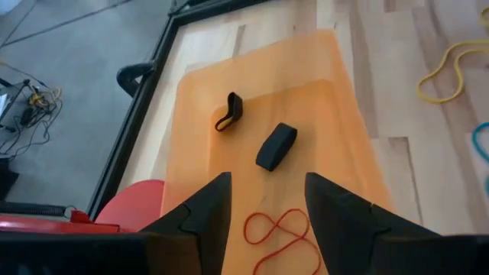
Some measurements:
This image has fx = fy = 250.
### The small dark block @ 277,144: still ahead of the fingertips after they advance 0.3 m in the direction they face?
No

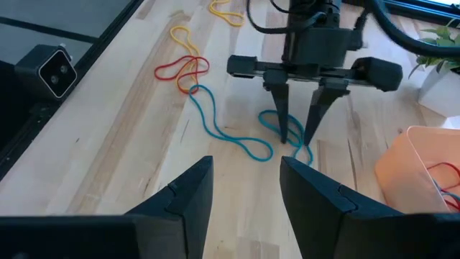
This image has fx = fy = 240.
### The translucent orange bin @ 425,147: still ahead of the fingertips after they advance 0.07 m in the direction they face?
Yes

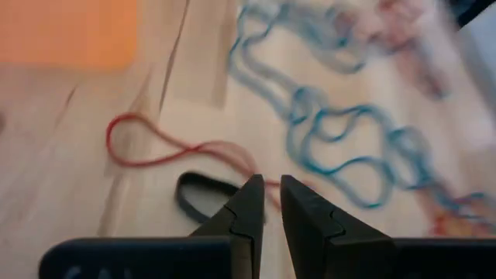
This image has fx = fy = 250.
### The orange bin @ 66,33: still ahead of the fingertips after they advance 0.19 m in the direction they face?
No

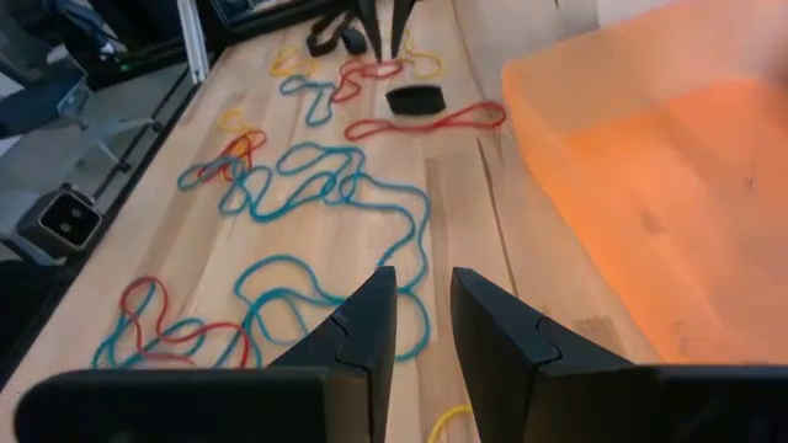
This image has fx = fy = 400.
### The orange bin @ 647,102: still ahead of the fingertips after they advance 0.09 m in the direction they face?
Yes

